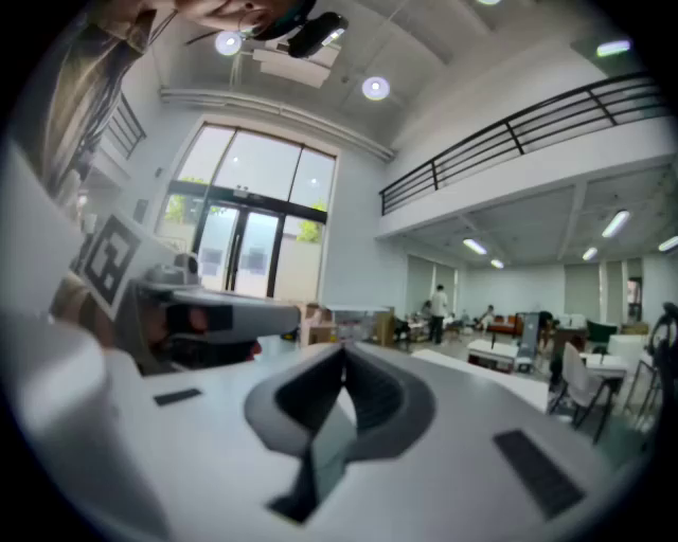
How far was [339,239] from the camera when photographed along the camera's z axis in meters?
3.514

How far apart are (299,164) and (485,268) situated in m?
7.494

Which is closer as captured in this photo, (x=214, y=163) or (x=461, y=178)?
(x=461, y=178)

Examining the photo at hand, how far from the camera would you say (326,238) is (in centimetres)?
345.6

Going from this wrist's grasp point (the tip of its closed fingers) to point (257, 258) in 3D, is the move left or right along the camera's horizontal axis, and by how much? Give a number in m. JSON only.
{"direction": "left", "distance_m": 1.772}

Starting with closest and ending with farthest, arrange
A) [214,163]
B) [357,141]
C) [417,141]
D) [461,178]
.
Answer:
[461,178], [214,163], [417,141], [357,141]

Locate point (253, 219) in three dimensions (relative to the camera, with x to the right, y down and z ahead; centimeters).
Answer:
(-190.9, -96.7, 297.9)

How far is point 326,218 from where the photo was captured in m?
3.606

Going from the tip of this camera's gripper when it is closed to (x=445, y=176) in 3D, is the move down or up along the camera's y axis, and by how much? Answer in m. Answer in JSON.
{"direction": "up", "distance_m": 1.737}

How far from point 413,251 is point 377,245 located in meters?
1.384

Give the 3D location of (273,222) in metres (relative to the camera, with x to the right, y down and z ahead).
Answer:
(-1.525, -0.922, 3.164)

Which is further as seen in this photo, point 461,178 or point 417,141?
point 417,141

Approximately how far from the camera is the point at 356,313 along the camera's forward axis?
3.238 m

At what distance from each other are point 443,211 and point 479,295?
17.396 ft

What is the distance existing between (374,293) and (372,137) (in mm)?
4539

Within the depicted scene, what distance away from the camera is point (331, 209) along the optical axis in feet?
11.573

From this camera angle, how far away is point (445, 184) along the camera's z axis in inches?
97.57

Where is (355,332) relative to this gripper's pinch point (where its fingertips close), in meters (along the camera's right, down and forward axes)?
(0.196, 1.185, 2.679)

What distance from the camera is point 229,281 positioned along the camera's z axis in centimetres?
271.4

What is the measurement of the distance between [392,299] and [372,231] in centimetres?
187.1

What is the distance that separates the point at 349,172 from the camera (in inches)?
147.95

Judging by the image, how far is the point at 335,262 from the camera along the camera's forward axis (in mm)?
3437

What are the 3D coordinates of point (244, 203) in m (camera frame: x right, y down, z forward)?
(-2.087, -1.285, 2.836)

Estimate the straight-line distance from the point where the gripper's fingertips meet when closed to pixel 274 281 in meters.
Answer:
3.334

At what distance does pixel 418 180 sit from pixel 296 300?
3.731m

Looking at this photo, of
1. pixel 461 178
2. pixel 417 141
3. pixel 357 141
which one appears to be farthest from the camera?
pixel 357 141
